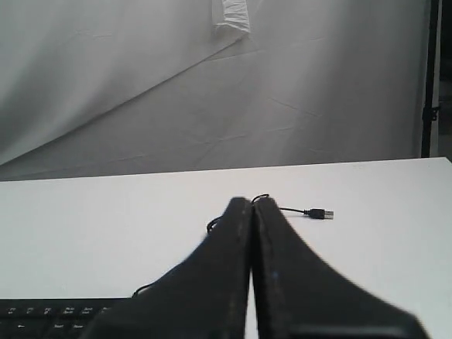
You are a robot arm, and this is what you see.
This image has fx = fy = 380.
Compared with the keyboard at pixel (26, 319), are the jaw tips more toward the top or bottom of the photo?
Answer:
top
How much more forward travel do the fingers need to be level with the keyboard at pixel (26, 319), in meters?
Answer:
0.168 meters
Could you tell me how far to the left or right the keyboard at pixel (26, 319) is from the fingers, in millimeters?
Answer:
left by 198 millimeters
